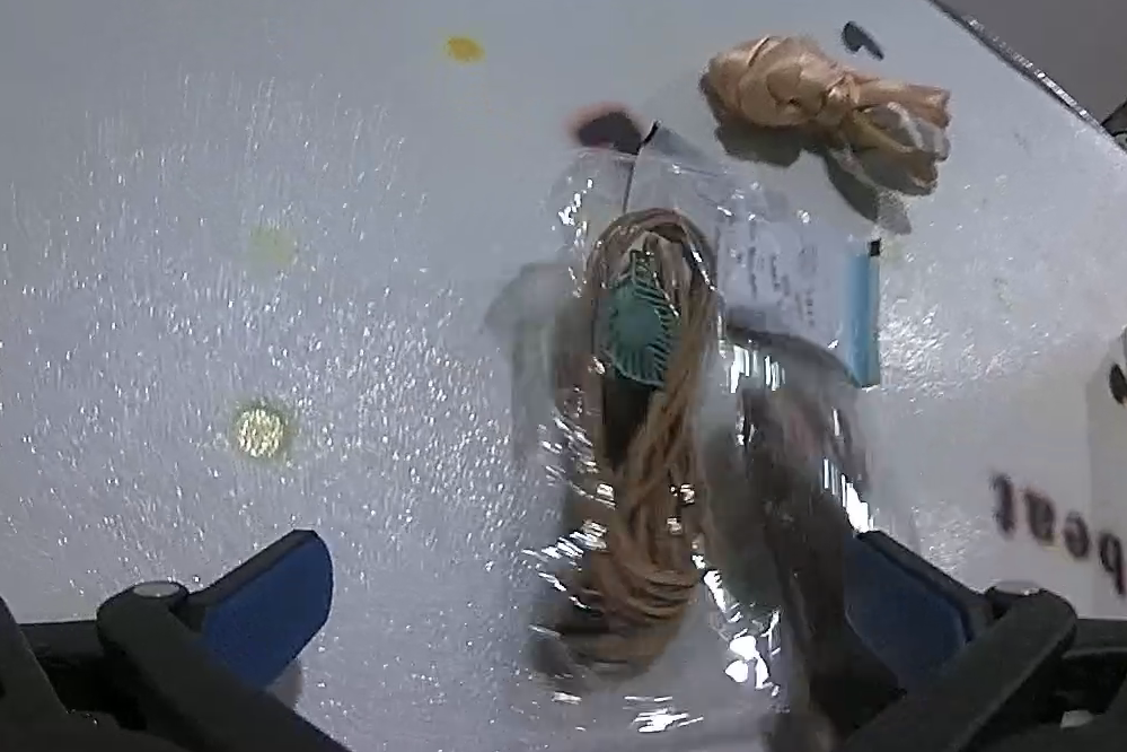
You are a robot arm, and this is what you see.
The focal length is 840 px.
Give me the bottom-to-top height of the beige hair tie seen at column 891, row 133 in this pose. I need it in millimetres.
41

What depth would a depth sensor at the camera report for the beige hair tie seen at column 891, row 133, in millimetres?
314

